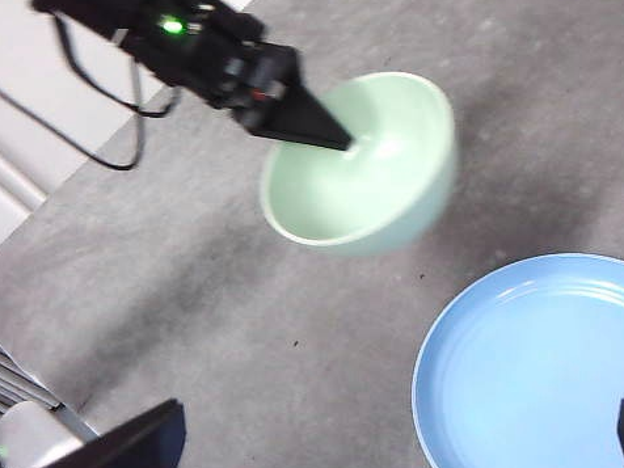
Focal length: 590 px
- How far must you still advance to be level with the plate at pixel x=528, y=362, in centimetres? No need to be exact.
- Looks like 26 centimetres.
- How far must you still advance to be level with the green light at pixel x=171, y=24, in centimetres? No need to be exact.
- Looks like 28 centimetres.
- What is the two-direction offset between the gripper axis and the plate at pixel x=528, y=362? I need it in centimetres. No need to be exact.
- In the gripper's frame, pointing the fingers straight at the plate at pixel x=528, y=362 calls for a shift of 9 centimetres to the right and 14 centimetres down.
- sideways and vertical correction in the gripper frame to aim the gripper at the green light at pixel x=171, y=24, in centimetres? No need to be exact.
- It's 14 centimetres to the left and 8 centimetres up in the gripper's frame.
